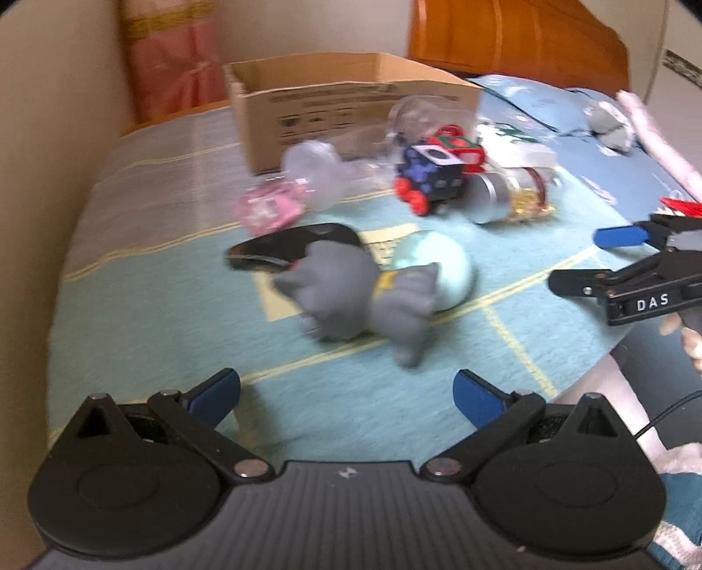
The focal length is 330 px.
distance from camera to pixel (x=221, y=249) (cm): 21
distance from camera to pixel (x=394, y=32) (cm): 93
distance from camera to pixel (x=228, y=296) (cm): 18
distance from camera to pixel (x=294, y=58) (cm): 38
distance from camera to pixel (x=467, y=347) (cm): 17
